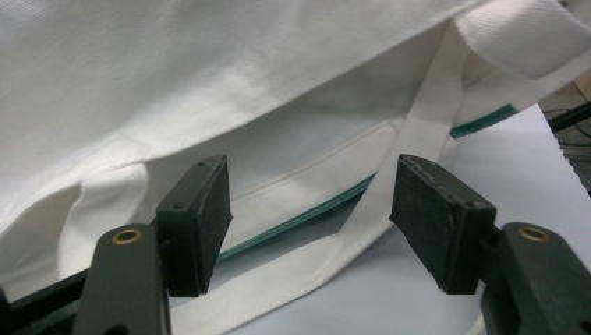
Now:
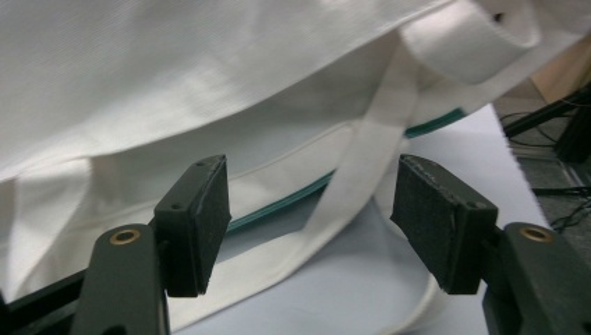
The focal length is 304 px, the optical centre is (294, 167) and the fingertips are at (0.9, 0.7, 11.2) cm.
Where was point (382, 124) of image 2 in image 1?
[426, 123]
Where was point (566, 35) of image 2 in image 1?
out of view
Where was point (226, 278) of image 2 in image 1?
[263, 284]
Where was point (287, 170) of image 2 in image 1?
[328, 173]
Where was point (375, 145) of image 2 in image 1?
[419, 146]
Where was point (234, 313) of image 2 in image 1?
[271, 320]
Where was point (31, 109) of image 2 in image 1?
[74, 113]
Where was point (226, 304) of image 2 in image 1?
[263, 311]
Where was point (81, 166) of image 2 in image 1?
[140, 171]
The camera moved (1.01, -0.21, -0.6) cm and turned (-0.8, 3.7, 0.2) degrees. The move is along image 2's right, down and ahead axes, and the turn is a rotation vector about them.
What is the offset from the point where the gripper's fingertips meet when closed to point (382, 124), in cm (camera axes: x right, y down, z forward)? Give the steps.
In image 1: (426, 123)
Lens distortion: small
With the camera's turn undone = (426, 123) rotated by (0.8, -3.7, -0.2) degrees = (403, 119)
Disparity in x = 403 − 382 = 21 px
Pixels from centre = 403 − 294 = 109 px
Depth = (focal length × move right − pixels from centre × move ahead) ÷ disparity = (304 × 1.01 − 109 × (-0.6)) ÷ 21 = (307.04 − (-65.4)) ÷ 21 = 372.44 ÷ 21 = 17.7 cm
Right of the camera = (x − centre x) × depth ÷ focal length = (382 − 294) × 17.7 ÷ 304 = 5.1 cm
Down from the camera = (y − centre y) × depth ÷ focal length = (124 − 167) × 17.7 ÷ 304 = -2.5 cm
From the fingertips = (right, down, depth) − fingertips = (5.1, -2.5, 17.7) − (0.9, 0.7, 11.2) = (4.2, -3.2, 6.5) cm
Would closing now pinch that exact spot? no
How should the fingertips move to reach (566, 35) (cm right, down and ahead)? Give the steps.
In image 1: out of view, so can't triangulate
Depth by eye ≈ 15.2 cm
Right of the camera = (x − centre x) × depth ÷ focal length = (566 − 294) × 15.2 ÷ 304 = 13.6 cm
Down from the camera = (y − centre y) × depth ÷ focal length = (35 − 167) × 15.2 ÷ 304 = -6.6 cm
From the fingertips = (right, down, depth) − fingertips = (13.6, -6.6, 15.2) − (0.9, 0.7, 11.2) = (12.7, -7.3, 4.0) cm
Would closing now pinch that exact spot? no
